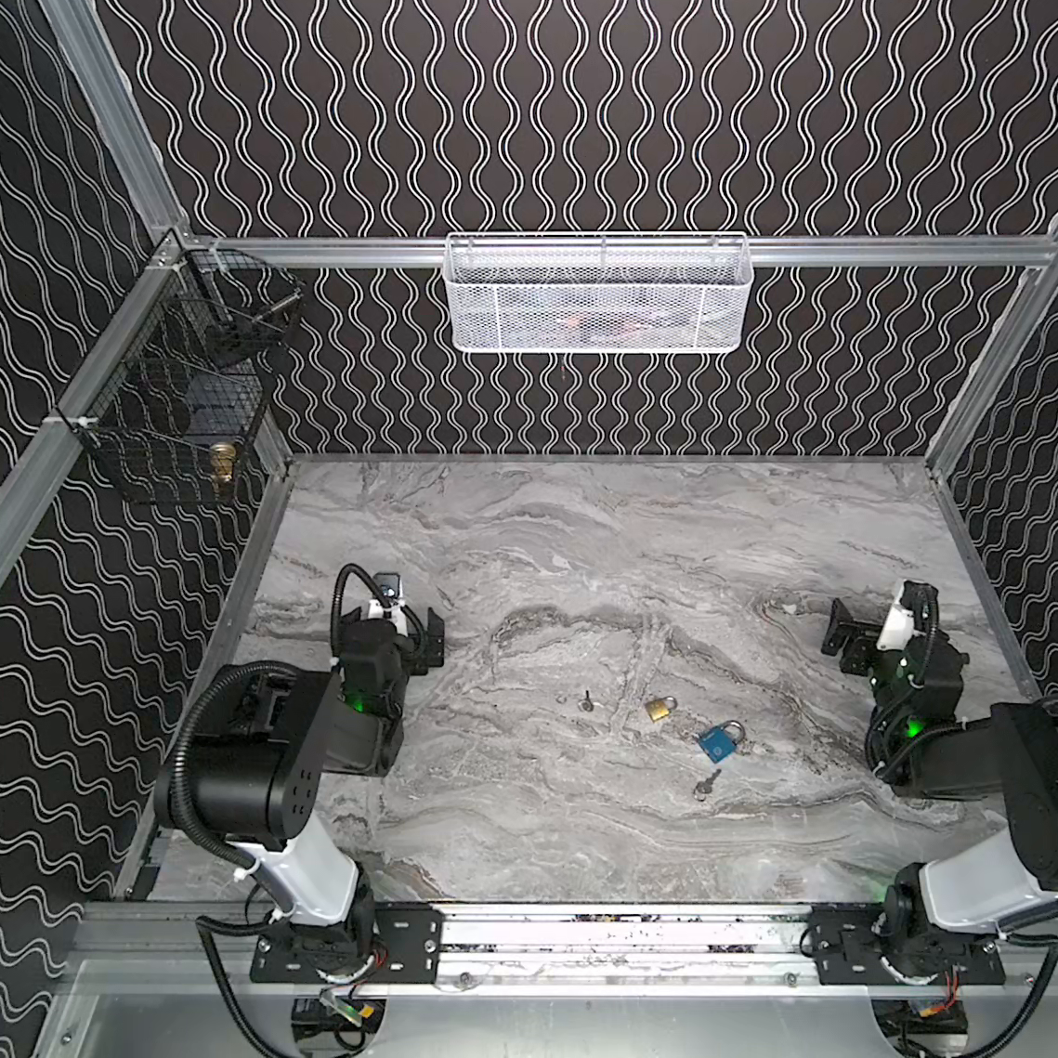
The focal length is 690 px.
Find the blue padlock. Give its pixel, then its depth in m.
(722, 742), 0.899 m
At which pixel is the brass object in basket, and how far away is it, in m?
(221, 452), 0.822 m
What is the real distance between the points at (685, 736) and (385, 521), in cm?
58.5
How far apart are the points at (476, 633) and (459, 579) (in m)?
0.104
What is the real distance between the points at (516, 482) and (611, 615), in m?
0.307
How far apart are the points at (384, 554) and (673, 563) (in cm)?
45.7
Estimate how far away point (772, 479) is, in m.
1.198
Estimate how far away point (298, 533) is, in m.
1.127
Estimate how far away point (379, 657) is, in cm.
74.3
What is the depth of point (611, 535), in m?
1.117
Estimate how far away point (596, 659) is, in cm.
98.2
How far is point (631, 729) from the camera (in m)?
0.916
